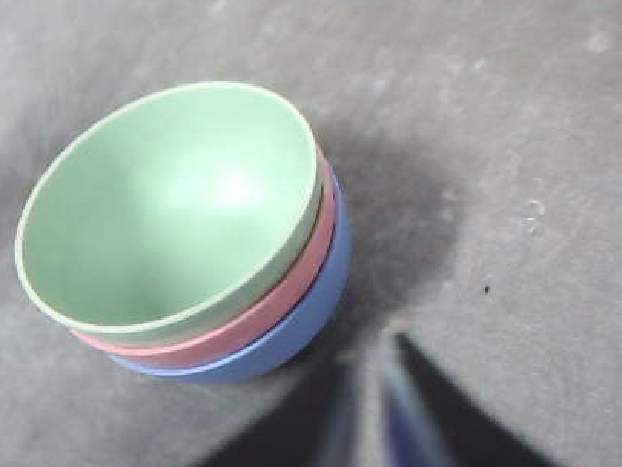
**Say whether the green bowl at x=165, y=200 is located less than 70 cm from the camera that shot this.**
yep

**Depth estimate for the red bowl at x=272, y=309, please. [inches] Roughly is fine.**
From where the picture was taken, the red bowl at x=272, y=309 is about 12 in away.

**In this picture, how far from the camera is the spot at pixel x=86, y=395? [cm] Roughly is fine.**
The depth of the spot at pixel x=86, y=395 is 43 cm.

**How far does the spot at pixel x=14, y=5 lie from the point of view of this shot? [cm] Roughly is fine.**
The camera is separated from the spot at pixel x=14, y=5 by 71 cm.

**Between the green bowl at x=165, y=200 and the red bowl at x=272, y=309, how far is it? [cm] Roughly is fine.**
Straight-line distance, the red bowl at x=272, y=309 to the green bowl at x=165, y=200: 13 cm.

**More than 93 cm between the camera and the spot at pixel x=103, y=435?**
nope

